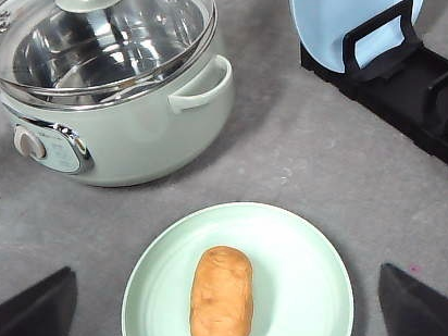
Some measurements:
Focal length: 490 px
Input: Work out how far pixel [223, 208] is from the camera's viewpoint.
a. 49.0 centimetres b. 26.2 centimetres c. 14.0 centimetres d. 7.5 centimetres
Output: a
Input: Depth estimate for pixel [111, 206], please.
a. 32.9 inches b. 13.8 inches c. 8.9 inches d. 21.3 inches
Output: d
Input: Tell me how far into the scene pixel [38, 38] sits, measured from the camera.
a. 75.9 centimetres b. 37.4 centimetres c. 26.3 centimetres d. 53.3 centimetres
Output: d
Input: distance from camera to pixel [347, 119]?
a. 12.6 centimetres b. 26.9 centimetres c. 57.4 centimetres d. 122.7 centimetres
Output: c
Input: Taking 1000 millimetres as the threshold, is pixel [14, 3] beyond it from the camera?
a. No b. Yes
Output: a
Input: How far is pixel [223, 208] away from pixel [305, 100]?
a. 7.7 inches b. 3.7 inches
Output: a
